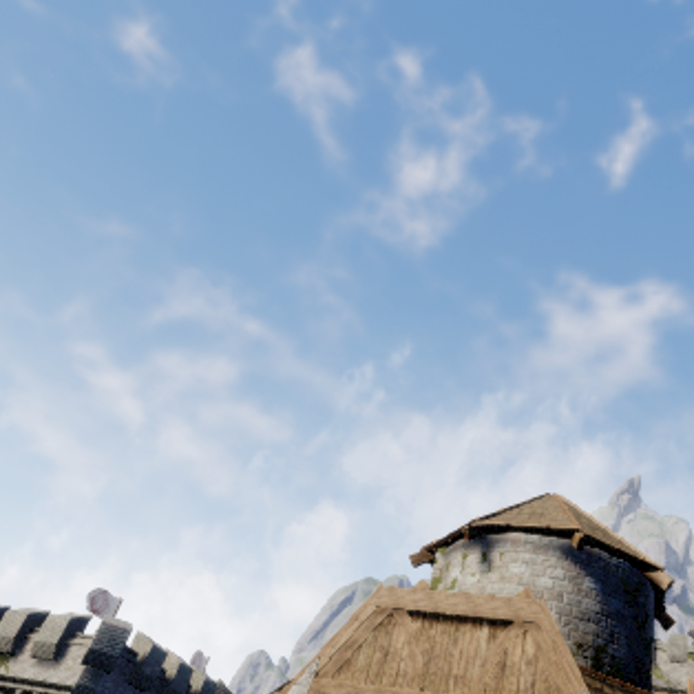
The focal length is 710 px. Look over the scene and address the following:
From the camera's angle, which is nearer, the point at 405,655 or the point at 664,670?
the point at 405,655

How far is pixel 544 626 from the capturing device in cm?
1131

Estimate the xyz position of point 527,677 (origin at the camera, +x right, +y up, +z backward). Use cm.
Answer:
(296, -542, -1102)

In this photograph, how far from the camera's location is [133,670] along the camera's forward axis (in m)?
37.0

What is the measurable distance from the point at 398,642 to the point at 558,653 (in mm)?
2746

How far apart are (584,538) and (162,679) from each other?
30288 millimetres

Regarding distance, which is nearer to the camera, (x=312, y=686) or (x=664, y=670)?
(x=312, y=686)

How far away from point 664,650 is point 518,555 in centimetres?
4276

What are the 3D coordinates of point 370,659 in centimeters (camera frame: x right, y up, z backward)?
(57, -548, -1230)

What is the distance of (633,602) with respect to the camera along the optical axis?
15.3 metres

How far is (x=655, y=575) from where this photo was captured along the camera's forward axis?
1558cm

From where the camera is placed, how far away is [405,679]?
1182 centimetres

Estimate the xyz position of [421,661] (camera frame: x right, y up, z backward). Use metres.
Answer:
(1.38, -5.40, -11.87)

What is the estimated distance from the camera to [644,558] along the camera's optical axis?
15938mm

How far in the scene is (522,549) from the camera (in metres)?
15.7

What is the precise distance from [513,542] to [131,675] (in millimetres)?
27261

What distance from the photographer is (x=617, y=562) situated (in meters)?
15.5

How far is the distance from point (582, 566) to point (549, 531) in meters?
1.05

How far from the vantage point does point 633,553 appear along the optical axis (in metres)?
15.8

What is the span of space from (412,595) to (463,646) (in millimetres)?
1278
